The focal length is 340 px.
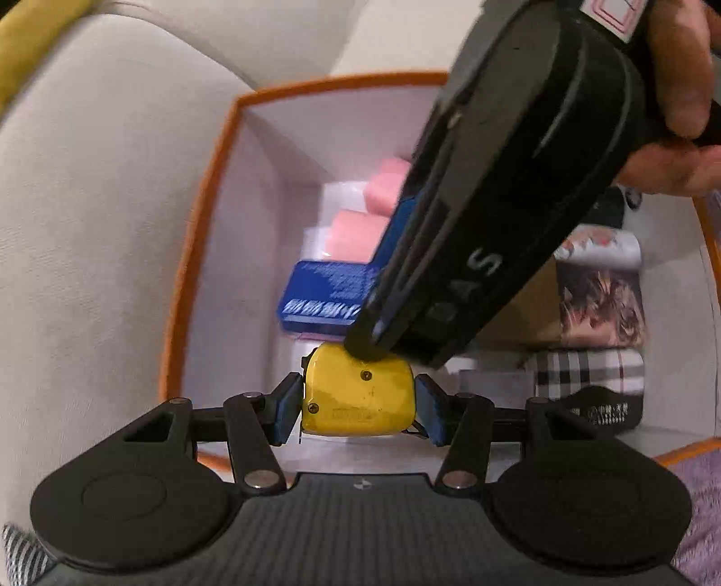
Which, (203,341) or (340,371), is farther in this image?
(203,341)

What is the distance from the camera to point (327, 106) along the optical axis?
0.174 metres

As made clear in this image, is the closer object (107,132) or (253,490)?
(253,490)

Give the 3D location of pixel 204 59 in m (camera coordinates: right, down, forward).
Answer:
(-0.158, -0.237, 0.235)

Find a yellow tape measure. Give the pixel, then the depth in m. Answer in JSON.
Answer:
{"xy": [361, 401], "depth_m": 0.126}

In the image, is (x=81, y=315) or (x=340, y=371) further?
(x=81, y=315)

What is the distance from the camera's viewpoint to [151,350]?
223 mm

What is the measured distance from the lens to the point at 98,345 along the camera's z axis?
189mm

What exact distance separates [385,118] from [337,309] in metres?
0.125

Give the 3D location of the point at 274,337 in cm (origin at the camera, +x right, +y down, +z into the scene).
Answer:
(-6.8, 2.8, 24.3)

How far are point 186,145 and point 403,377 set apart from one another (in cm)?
26.3

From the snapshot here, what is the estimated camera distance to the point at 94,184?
18.1cm

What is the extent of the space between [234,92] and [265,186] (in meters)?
0.141

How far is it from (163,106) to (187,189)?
0.274 feet

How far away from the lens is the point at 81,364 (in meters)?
0.177

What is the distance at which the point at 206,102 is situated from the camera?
0.247m

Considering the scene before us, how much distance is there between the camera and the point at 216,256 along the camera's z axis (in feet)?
0.593

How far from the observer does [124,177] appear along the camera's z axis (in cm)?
20.0
